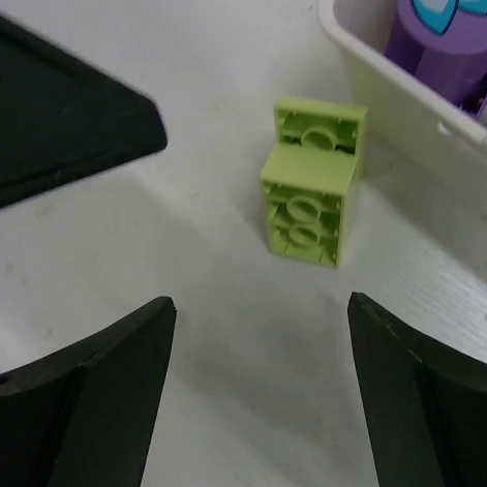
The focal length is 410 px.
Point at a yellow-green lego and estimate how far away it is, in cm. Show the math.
Pixel: (310, 173)
Opposite edges: (263, 168), (354, 188)
Span in the image = √((354 − 263)² + (188 − 168)²) = 93 px
Real span ≈ 3.2 cm
Depth = focal length × real span / span in the image = 410 × 3.2 / 93 = 14.1 cm
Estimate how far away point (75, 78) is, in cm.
8.4
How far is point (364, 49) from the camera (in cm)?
12.6
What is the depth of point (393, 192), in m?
0.18
